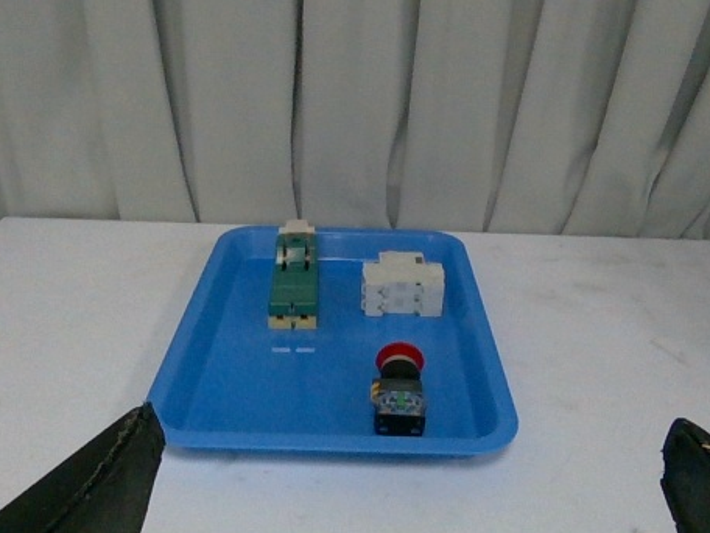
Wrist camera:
The straight-line distance between the button at pixel (400,393) and the surface at (19,134) is 53.9 centimeters.
From the viewpoint of this photo, the surface at (61,218) is 76.3 centimeters away.
The distance of the surface at (509,120) from the surface at (358,53) is about 18.0 centimeters.
The straight-line distance between the surface at (665,318) and the surface at (61,218) is 69.3 centimeters.
In the depth comparison of the button at pixel (400,393) and the surface at (19,134), the closer one is the button at pixel (400,393).
Of the surface at (119,513) and the surface at (460,25), the one farther from the camera is the surface at (460,25).
